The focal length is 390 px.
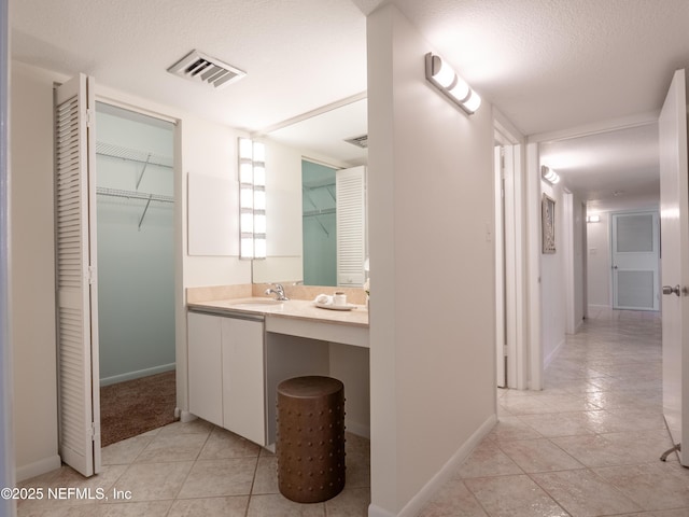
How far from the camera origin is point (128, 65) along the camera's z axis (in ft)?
6.75

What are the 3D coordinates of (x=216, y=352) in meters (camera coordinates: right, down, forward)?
(-0.80, 0.59, 2.42)

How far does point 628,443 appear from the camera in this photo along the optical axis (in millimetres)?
2275

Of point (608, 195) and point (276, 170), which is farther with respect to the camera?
point (608, 195)

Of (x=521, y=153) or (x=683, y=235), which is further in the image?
(x=521, y=153)

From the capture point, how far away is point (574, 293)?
575 centimetres

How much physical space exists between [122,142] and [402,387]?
3395mm

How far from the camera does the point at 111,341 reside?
3.46 m

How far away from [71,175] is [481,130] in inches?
92.5

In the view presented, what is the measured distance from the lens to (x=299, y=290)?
2.87 meters

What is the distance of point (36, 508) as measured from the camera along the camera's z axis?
174 centimetres

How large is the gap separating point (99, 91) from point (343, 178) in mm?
1542

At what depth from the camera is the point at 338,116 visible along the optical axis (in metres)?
2.56

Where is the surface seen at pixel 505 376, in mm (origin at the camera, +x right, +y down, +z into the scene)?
(1378, 1009, 3311)

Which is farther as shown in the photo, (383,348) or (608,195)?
(608,195)

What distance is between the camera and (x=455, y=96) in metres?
1.98

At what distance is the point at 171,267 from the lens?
12.9ft

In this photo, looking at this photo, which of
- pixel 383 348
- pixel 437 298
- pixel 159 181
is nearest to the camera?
pixel 383 348

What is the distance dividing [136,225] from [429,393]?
3145mm

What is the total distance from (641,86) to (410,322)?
2126 millimetres

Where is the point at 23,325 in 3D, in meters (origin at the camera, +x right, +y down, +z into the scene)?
(-1.69, 0.35, 2.03)

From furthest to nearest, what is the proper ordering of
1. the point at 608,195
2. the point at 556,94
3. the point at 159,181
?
the point at 608,195
the point at 159,181
the point at 556,94

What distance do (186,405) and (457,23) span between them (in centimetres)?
274
